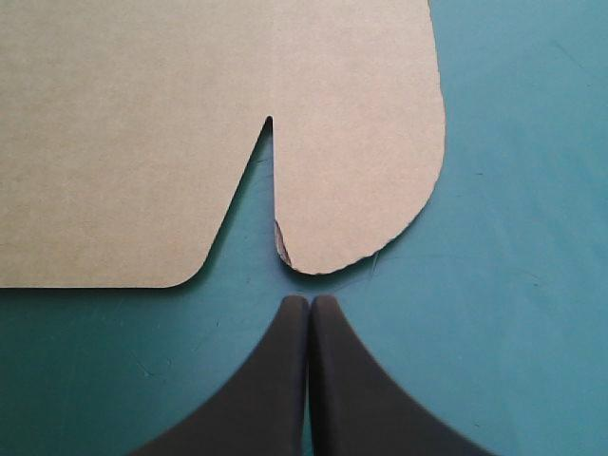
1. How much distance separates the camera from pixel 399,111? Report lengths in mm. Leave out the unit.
259
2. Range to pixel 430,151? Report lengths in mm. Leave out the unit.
250
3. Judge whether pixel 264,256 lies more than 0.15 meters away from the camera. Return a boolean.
True
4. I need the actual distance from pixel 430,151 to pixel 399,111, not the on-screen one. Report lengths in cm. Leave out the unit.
2.9
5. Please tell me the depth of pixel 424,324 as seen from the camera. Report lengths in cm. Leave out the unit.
21.5
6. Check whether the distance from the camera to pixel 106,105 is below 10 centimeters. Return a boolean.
False
